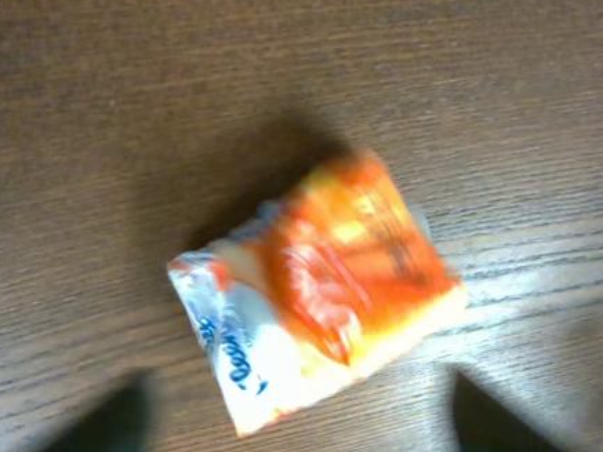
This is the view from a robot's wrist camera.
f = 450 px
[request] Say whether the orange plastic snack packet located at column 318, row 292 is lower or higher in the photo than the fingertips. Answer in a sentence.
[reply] The orange plastic snack packet located at column 318, row 292 is higher in the photo.
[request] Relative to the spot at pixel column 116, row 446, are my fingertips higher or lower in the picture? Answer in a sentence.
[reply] In the picture, the fingertips appear higher than the spot at pixel column 116, row 446.
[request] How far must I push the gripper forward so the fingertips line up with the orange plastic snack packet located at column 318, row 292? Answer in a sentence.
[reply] Along the gripper's pointing direction, the orange plastic snack packet located at column 318, row 292 lies ahead of the fingertips by 0.02 metres.
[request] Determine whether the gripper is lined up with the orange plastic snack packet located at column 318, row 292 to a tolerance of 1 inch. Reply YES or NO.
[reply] YES.
